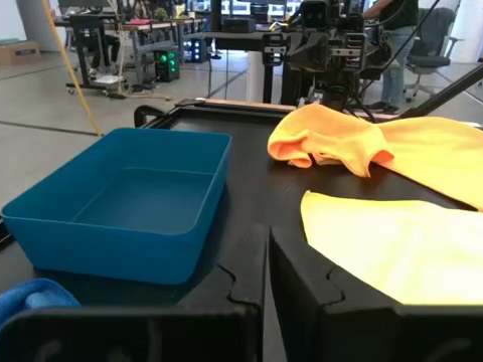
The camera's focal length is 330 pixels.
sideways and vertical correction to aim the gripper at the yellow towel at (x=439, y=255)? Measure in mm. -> 214 mm to the right, then 142 mm down.
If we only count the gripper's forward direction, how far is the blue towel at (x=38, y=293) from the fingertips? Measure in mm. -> 132 mm.
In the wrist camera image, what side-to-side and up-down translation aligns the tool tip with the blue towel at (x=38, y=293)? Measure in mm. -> 181 mm to the left, then 127 mm down.
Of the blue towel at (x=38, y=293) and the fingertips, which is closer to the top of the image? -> The fingertips.
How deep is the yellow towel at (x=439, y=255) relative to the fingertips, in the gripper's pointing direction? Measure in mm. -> 215 mm.
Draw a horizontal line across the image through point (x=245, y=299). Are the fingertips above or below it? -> Above.
